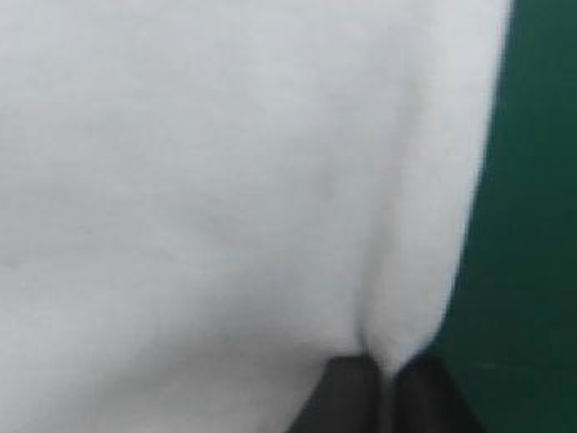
| the surface at <374, 281> depth beyond the surface at <431, 52> | 2.2 cm |
| the cloth located at <141, 170> camera depth | 10.0 cm |
| d(the surface at <527, 106>, the cloth located at <141, 170>) | 4.5 cm |
